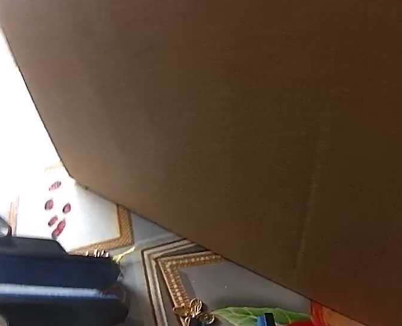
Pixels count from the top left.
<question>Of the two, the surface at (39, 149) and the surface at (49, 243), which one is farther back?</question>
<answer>surface at (39, 149)</answer>
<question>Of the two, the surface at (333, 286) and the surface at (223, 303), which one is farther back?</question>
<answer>surface at (223, 303)</answer>
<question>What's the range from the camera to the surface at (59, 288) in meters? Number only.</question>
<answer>0.127</answer>
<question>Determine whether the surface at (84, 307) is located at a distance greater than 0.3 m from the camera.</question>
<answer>no</answer>
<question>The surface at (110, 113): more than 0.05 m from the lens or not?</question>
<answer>yes</answer>
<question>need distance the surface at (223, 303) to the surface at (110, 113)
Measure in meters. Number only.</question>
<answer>0.078</answer>
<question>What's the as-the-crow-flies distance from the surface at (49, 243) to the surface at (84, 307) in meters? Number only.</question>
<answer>0.030</answer>
